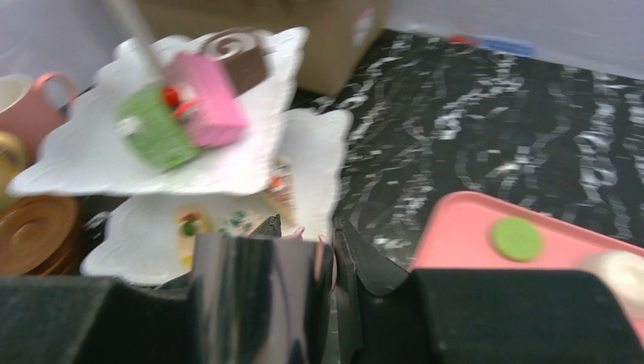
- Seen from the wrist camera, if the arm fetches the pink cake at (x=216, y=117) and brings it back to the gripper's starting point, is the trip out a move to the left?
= yes
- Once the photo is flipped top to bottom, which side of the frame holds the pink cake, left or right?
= left
